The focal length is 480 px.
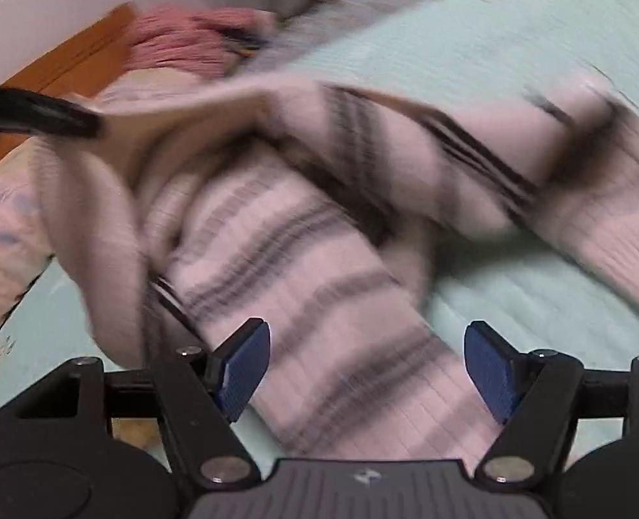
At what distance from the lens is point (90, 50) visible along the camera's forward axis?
1704 mm

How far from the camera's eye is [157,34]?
4.751 ft

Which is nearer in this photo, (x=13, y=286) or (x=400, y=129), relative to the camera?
(x=400, y=129)

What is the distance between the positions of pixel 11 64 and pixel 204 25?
870 millimetres

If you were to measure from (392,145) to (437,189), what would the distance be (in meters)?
0.031

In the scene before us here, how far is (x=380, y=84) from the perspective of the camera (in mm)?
585

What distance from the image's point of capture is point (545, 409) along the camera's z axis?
0.227 ft

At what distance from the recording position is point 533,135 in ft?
0.693

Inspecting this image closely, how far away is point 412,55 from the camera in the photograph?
609mm

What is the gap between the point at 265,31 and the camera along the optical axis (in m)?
1.651

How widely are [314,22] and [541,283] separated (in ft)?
4.716

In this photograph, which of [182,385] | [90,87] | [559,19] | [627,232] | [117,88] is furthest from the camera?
[90,87]

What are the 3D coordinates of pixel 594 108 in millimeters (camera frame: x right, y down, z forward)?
(138, -74, 205)

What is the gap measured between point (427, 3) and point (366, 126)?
0.752m

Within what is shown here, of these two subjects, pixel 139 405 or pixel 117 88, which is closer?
pixel 139 405

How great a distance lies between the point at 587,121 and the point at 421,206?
0.097 meters

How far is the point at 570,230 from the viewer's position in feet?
0.691

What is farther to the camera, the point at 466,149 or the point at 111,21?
the point at 111,21

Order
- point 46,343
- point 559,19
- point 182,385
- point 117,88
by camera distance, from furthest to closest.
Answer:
point 117,88
point 46,343
point 559,19
point 182,385

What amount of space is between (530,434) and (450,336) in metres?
0.172

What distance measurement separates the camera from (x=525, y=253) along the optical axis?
0.240m

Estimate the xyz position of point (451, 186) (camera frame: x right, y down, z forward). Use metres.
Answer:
(0.064, -0.035, 0.227)

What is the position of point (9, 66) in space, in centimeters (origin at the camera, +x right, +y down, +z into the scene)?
(-128.2, -72.8, 153.2)
